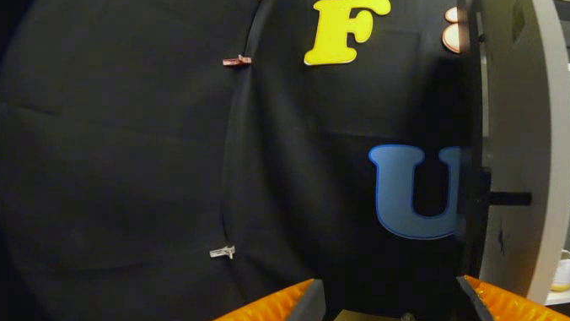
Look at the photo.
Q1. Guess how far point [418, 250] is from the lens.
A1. about 69.7 cm

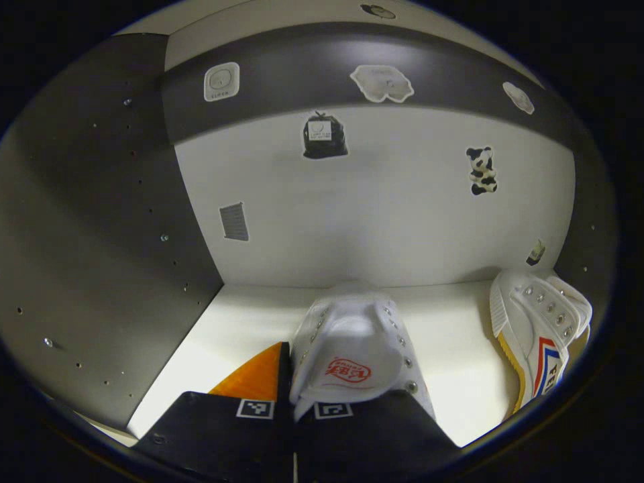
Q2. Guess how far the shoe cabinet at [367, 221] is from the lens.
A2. about 18.5 cm

